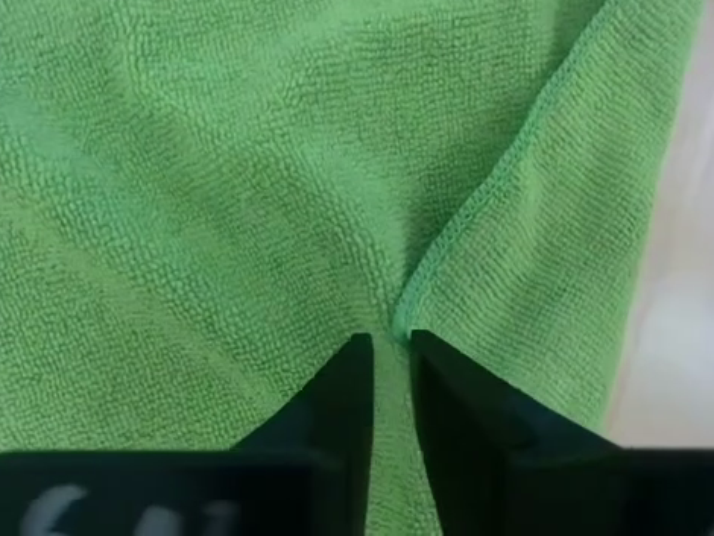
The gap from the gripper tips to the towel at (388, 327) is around 1.0 in.
